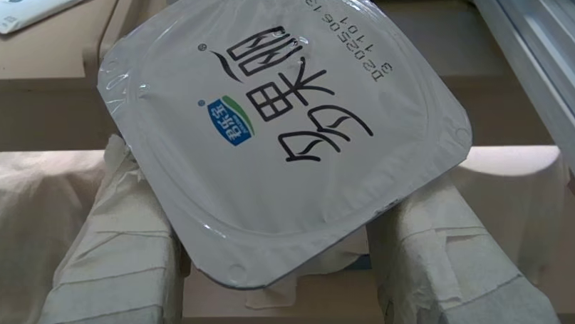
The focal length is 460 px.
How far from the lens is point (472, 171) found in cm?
71.9

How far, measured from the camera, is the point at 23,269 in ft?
2.363

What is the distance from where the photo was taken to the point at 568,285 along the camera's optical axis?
89.1cm

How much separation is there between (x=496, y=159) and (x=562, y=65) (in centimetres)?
37.9

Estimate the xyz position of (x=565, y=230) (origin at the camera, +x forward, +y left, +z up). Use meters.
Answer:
(0.953, -0.524, -0.129)

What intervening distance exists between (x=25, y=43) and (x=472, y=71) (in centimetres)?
44.8

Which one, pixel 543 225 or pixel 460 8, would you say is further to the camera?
pixel 543 225

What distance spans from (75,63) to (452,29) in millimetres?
395

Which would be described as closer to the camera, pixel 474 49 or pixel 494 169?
pixel 474 49

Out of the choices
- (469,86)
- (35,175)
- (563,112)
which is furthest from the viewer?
(35,175)

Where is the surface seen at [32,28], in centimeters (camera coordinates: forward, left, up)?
(46.7, 27.8, 14.5)

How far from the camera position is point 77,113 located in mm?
441

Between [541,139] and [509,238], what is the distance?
1.017 feet

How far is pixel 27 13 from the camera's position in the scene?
47.5cm

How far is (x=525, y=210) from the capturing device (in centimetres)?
78.1

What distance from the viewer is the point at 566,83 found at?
0.363m

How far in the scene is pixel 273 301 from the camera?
80.1 centimetres

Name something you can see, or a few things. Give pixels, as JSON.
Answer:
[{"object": "white foil lid", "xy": [283, 111]}]
